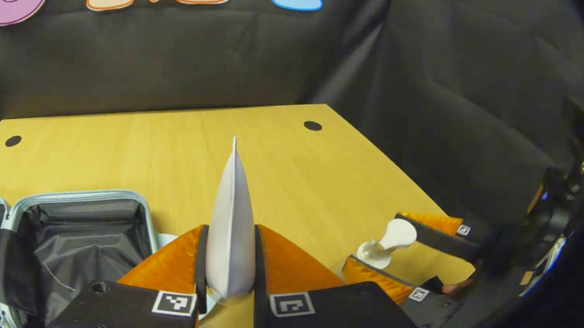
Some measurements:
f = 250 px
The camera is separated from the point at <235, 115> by 27 inches.
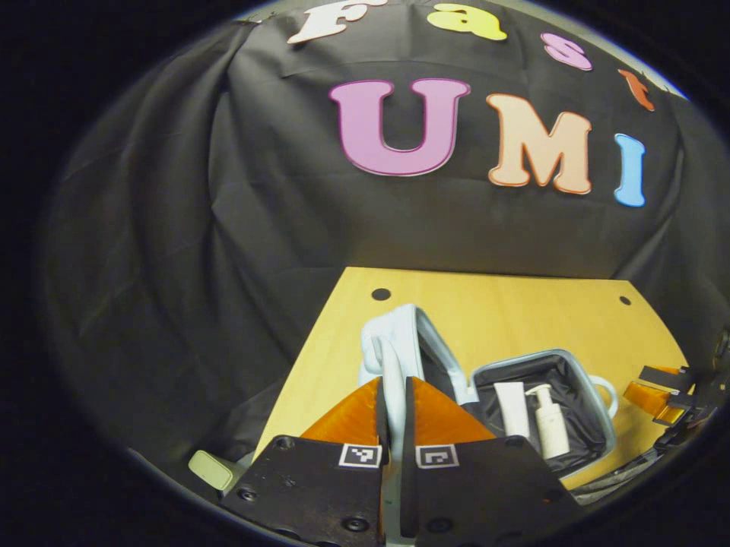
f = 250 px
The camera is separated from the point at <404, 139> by 20 inches.
